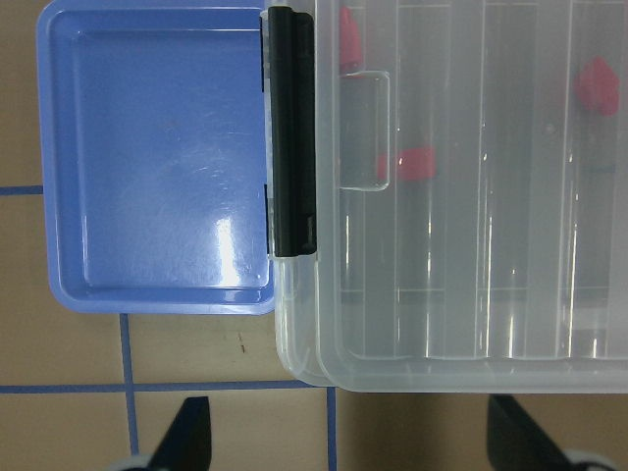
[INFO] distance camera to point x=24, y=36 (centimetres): 49.8
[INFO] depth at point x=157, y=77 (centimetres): 49.7
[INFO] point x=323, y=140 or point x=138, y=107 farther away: point x=138, y=107
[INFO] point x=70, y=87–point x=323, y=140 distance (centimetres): 33.3
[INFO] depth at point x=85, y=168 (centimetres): 50.9
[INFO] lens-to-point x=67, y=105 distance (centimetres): 49.6
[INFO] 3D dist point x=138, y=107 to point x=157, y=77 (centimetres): 3.9
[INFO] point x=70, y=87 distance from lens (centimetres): 49.7
